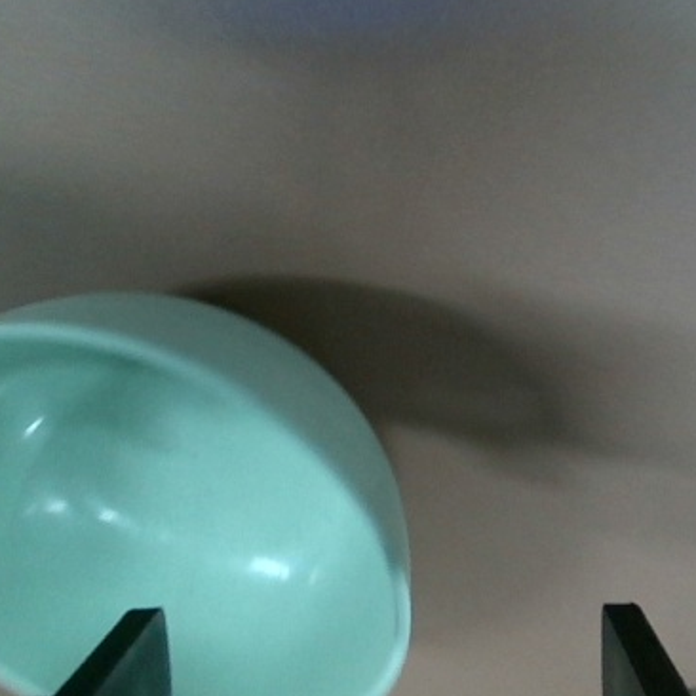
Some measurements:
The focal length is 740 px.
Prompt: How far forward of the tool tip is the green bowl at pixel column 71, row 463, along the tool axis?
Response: ~5.5 cm

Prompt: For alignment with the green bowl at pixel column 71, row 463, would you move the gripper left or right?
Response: Left

